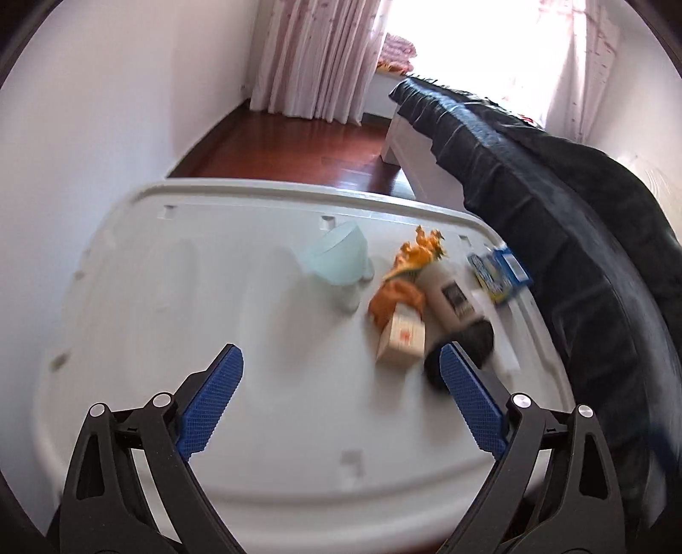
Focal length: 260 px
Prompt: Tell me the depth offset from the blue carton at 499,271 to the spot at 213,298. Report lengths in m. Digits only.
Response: -0.057

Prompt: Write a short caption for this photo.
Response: An open gripper faces a white table with a few small objects clustered on it.

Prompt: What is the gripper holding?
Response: The gripper isn't holding anything.

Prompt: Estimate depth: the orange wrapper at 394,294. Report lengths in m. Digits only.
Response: 0.253

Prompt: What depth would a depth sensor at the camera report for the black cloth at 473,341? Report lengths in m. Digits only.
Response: 0.213

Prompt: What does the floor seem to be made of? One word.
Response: Wood

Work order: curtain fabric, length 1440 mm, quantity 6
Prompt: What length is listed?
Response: The listed length is 1440 mm.

